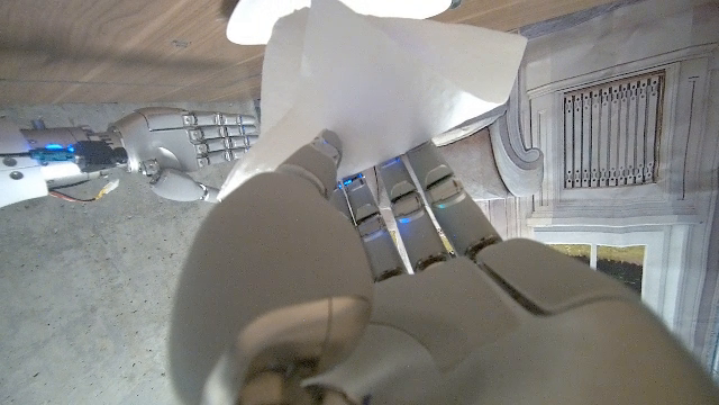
(1) Report the depth value at point <513, 194>. Give it in centimetres. Format: JSON
Solution: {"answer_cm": 59.7}
(2) How far from the camera would you say point <149, 80> is (centimetres)? Format: JSON
Solution: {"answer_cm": 46.7}
(3) So how far away from us is point <628, 47> in this picture (centimetres)? Format: JSON
Solution: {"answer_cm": 44.8}
(4) Now determine: point <65, 347> or point <630, 38>, which is farther from the camera? Format: JSON
Solution: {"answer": "point <65, 347>"}
(5) Camera-to-point <595, 266> range (centimetres)? Format: JSON
Solution: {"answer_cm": 55.4}
(6) What depth does the camera see point <636, 29> at (centimetres)? Format: JSON
Solution: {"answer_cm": 43.9}
(7) Can you measure point <630, 38> to point <149, 80> (centimetres)? Format: JSON
Solution: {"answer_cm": 87.3}
